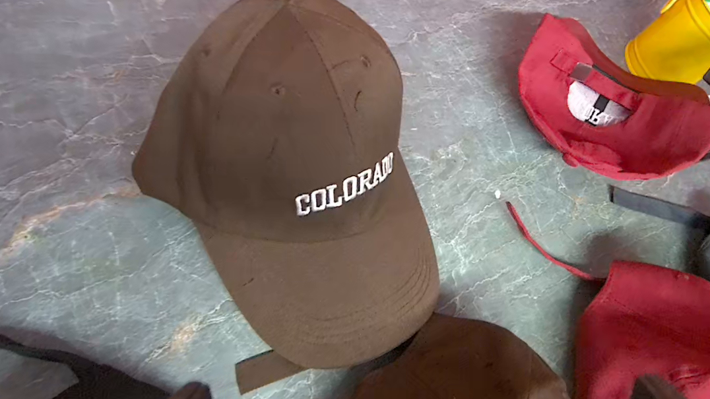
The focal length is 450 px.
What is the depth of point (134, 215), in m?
0.302
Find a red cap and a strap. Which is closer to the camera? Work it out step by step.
Red cap: at (653, 128), depth ≈ 44.8 cm
Strap: at (552, 260), depth ≈ 40.3 cm
Depths: 40.3 < 44.8
Closer to the camera: strap
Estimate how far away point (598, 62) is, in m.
0.505
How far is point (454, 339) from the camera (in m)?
0.307
